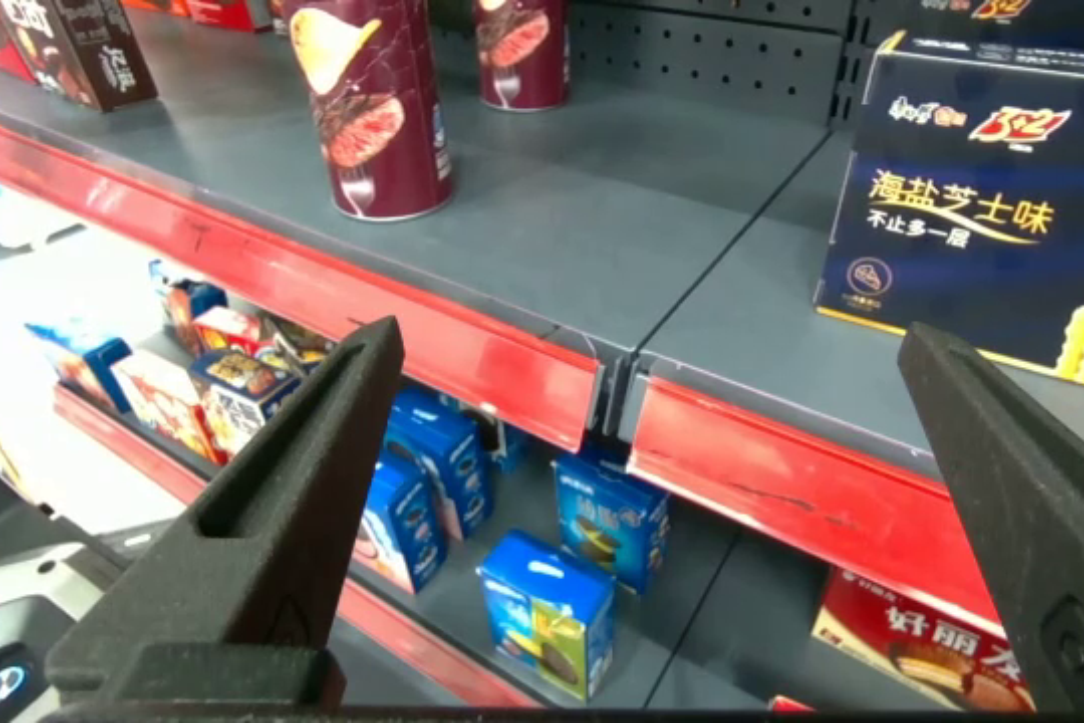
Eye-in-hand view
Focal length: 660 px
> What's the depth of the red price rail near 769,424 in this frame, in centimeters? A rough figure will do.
25
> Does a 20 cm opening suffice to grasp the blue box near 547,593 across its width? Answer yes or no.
yes
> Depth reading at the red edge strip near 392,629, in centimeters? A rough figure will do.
65
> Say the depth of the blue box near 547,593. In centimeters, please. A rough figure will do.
51
